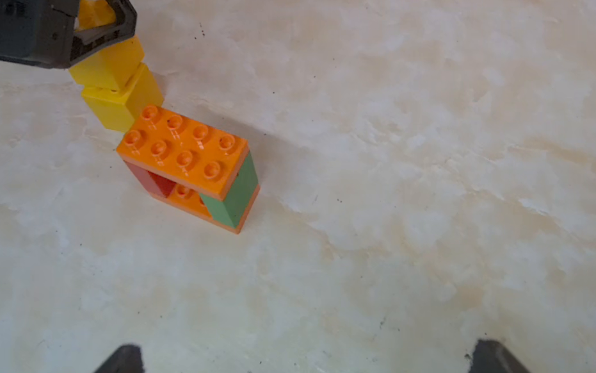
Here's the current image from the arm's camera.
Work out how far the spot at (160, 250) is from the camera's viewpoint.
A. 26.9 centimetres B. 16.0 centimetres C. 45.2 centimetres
A
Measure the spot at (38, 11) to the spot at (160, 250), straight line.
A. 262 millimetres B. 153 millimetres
B
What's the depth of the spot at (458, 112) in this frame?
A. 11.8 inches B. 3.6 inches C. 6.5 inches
A
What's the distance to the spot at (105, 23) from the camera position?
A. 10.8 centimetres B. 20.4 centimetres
B
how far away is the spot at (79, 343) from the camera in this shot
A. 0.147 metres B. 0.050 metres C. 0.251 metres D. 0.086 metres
C
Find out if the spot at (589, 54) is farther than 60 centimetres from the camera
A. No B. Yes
A
